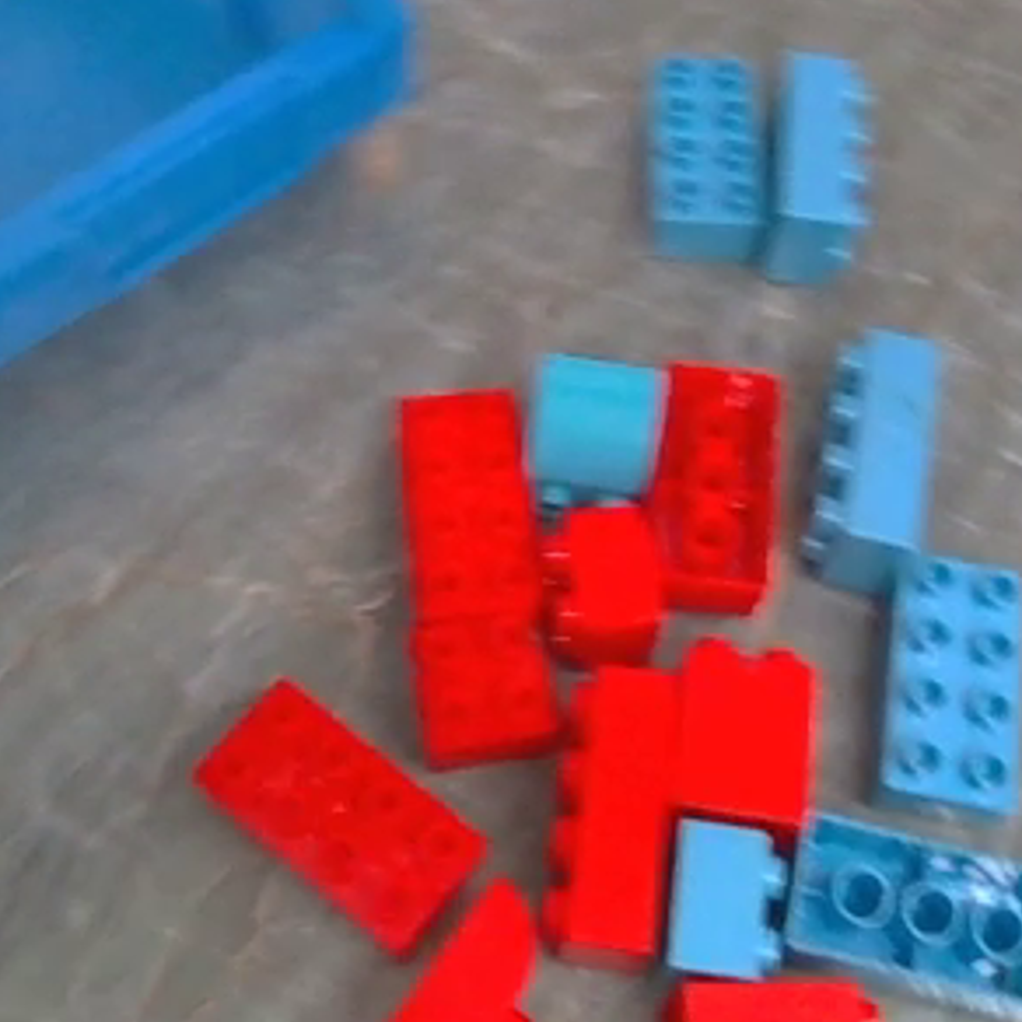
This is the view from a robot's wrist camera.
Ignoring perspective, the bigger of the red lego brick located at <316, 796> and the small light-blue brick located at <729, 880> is the red lego brick.
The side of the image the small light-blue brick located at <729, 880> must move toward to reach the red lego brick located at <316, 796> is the left.
